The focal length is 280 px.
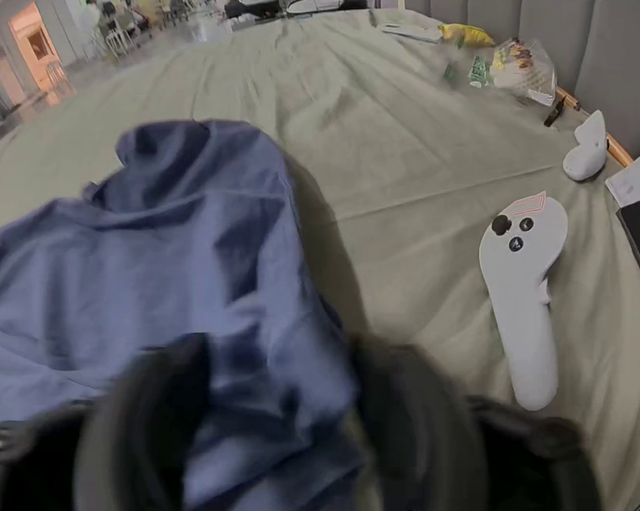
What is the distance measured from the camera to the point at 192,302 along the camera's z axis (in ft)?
0.512

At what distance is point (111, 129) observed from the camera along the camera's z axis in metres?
0.303

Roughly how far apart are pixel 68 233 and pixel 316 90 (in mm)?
329

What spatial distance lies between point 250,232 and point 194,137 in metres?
0.131

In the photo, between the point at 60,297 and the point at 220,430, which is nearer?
the point at 220,430

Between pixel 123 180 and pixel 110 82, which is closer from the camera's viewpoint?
pixel 123 180

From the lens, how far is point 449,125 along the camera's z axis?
0.244 m

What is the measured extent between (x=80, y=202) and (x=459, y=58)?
56.3cm

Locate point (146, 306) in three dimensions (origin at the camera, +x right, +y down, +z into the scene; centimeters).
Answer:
(-11.4, 3.8, 15.7)

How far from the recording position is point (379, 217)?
0.625 feet

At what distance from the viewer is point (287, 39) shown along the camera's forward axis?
0.446 metres

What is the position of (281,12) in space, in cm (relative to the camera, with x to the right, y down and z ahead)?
(-38.4, -310.5, 256.9)

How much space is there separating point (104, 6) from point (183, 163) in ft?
21.093

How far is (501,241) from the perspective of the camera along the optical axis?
0.152 metres

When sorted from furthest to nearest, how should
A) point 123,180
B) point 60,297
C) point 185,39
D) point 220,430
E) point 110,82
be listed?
point 185,39 > point 110,82 > point 123,180 > point 60,297 > point 220,430

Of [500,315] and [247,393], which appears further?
[500,315]

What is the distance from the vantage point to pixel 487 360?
0.444 ft

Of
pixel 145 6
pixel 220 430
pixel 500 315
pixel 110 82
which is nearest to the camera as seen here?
pixel 220 430

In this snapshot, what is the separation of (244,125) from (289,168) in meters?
0.069

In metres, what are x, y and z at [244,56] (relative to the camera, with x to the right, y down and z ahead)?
(-0.131, -0.368, 0.406)

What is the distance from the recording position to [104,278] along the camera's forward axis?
170 millimetres

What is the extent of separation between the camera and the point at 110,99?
39.1cm

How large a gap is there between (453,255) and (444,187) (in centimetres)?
6.3
